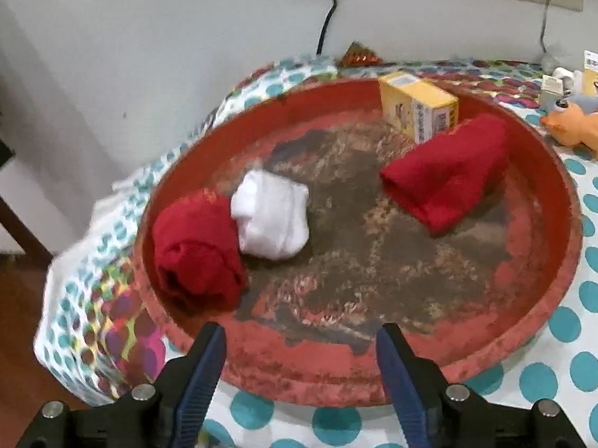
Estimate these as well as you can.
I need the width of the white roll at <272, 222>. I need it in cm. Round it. Approximately 5 cm.
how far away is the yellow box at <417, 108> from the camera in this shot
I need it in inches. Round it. The camera is 10 in from the yellow box at <417, 108>.
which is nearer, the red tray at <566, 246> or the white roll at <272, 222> Closer: the red tray
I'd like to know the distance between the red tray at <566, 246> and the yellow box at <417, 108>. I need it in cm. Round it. I get 17 cm.
